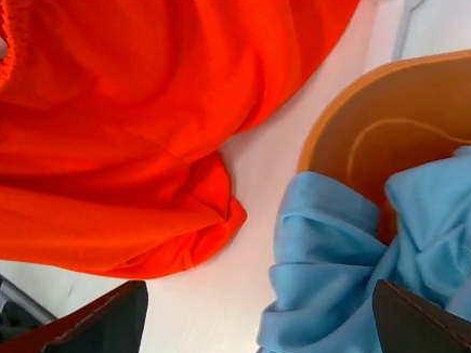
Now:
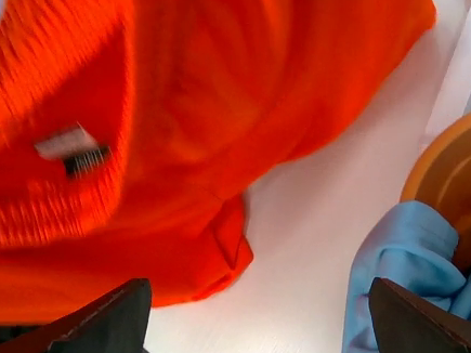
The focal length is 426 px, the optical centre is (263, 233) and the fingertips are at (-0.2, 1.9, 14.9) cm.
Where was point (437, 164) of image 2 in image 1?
[329, 133]
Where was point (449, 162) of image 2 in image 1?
[347, 135]
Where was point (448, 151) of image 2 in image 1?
[339, 120]
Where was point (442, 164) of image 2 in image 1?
[337, 135]
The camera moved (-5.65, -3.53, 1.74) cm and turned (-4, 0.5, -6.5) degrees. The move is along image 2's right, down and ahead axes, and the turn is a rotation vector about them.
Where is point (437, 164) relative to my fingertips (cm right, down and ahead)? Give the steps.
In image 1: (329, 133)
Lens distortion: small
With the camera's turn undone = (329, 133) rotated by (4, -0.5, 6.5) degrees = (339, 109)
Disparity in x = 339 - 437 = -98 px
Pixels from centre = 339 - 263 = 76 px
Depth = (focal length * move right - pixels from centre * move ahead) / disparity = (426 * (-5.65) - 76 * 1.74) / (-98) = (-2406.9 - 132.24) / (-98) = -2539.14 / (-98) = 25.9 cm
Right of the camera = (x - centre x) * depth / focal length = (437 - 263) * 25.9 / 426 = 10.6 cm
Down from the camera = (y - centre y) * depth / focal length = (164 - 233) * 25.9 / 426 = -4.2 cm
Offset = (right, down, depth) - fingertips = (10.6, -4.2, 25.9) - (-0.2, 1.9, 14.9) = (10.8, -6.1, 11.0) cm
Is that point where the fingertips would close? no
